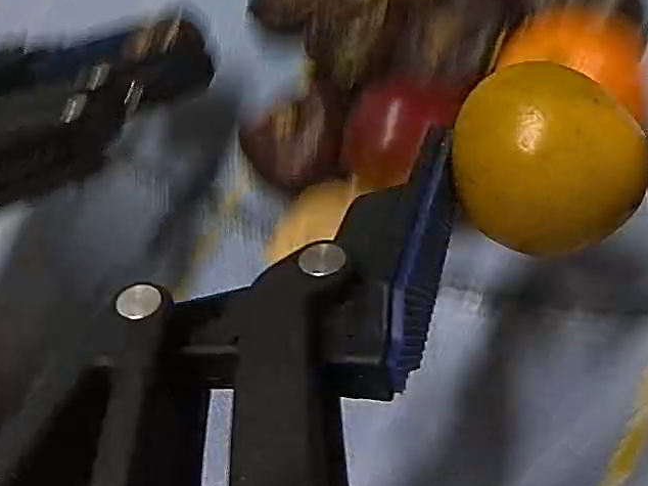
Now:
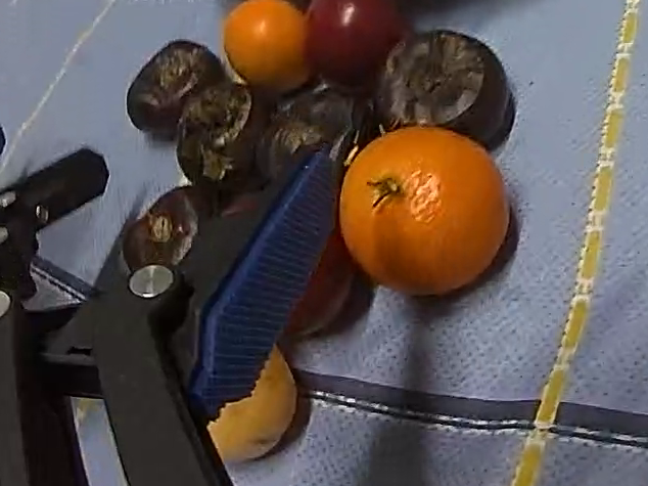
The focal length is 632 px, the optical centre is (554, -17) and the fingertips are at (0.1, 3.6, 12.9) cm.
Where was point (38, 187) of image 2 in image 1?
[131, 71]
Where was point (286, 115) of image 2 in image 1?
[426, 20]
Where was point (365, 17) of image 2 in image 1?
out of view
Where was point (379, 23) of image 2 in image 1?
out of view
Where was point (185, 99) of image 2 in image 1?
[314, 7]
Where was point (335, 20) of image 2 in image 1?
out of view
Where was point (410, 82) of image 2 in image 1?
out of view
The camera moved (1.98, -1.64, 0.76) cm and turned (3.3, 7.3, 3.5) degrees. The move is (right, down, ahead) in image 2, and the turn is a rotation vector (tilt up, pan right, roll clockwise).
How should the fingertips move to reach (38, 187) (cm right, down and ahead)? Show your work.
Match in image 1: (131, 71)
Lens distortion: too large to triangulate
Depth by eye ≈ 14.5 cm
Right of the camera ≈ -16.8 cm
Down from the camera ≈ 6.6 cm
Offset = (right, down, depth) - fingertips = (-16.8, 6.6, 14.5) - (0.1, 3.6, 12.9) = (-16.9, 3.0, 1.6) cm
Between the fingers? no
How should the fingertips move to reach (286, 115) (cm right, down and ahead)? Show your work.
Match in image 1: (426, 20)
Lens distortion: too large to triangulate
Depth by eye ≈ 18.8 cm
Right of the camera ≈ -8.7 cm
Down from the camera ≈ 4.3 cm
Offset = (right, down, depth) - fingertips = (-8.7, 4.3, 18.8) - (0.1, 3.6, 12.9) = (-8.8, 0.7, 5.9) cm
Between the fingers? no
